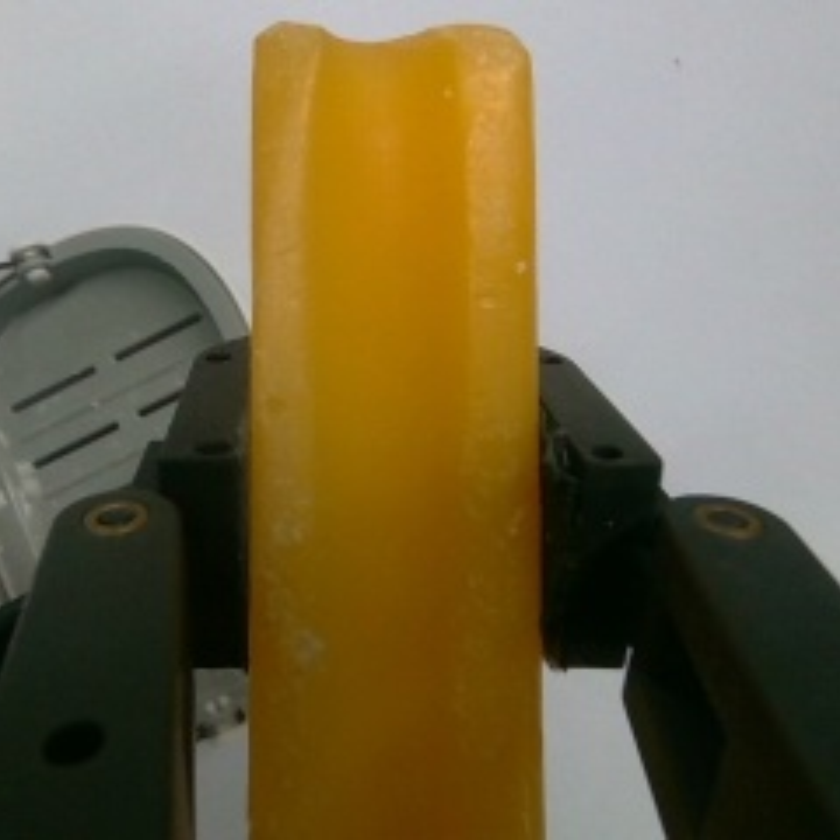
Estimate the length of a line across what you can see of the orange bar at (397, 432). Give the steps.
True size ~ 3.2 cm
Endpoints: (250, 432), (537, 432)
Apparent size = 537 - 250 = 287 px
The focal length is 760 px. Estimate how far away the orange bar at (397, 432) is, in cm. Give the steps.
Depth = focal length * true size / apparent size = 760 * 3.2 / 287 = 8.5 cm
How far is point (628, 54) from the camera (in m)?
0.285
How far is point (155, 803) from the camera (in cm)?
4.7
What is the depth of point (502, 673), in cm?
8.2
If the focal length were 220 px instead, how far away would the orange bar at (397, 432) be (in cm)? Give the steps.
Depth = focal length * true size / apparent size = 220 * 3.2 / 287 = 2.5 cm
